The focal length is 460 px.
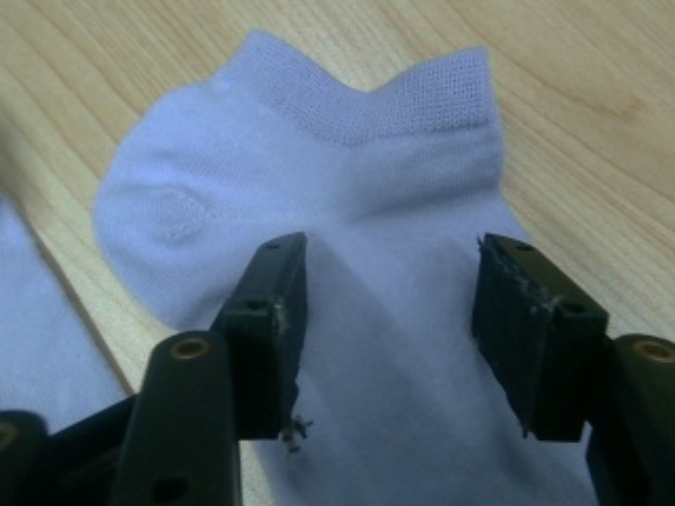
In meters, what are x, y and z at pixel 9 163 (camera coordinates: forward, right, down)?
(0.122, -0.086, -0.024)

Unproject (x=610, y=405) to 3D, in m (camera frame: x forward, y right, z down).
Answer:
(0.063, 0.039, 0.022)

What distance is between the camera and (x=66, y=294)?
0.112 meters

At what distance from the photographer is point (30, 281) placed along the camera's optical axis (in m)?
0.111

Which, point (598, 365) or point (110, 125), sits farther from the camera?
point (110, 125)

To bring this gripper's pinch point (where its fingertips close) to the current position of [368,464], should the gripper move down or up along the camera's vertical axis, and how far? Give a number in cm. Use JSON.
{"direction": "down", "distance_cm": 4.2}

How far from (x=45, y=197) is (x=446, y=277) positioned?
103 mm

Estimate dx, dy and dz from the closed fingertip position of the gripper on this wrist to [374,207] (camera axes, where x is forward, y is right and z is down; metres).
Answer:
(0.000, -0.002, -0.018)

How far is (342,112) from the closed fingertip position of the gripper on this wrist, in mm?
45

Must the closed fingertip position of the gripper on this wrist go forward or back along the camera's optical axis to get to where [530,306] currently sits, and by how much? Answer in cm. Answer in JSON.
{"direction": "back", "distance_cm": 3.9}

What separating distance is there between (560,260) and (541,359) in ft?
0.168

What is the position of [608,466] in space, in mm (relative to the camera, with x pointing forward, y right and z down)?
(62, 38, 30)

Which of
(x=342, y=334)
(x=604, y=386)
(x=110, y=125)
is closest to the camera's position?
(x=604, y=386)

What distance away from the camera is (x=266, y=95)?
0.116m

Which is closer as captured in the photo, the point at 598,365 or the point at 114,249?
the point at 598,365

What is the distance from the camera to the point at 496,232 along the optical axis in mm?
104

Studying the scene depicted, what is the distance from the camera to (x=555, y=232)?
11.4cm

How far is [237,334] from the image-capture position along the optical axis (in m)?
0.069

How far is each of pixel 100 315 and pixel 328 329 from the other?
0.058 meters

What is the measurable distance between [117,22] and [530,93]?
11.7cm

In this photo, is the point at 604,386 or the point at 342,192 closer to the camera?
the point at 604,386

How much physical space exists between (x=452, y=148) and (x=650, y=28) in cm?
7.1

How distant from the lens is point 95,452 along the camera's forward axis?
5.8 cm

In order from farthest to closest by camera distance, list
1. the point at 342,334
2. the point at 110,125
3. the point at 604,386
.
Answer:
the point at 110,125 > the point at 342,334 > the point at 604,386

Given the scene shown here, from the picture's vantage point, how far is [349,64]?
0.412 feet

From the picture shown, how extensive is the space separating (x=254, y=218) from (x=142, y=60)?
6.6 cm

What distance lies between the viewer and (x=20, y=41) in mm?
130
